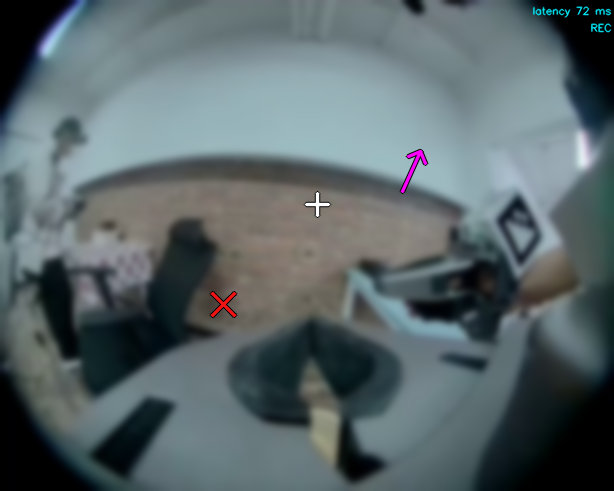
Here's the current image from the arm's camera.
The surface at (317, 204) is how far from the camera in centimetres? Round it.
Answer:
95cm
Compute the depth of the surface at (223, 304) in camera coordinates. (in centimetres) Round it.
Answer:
98cm
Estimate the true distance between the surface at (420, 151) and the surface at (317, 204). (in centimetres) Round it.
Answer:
91cm
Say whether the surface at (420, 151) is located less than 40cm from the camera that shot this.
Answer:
No
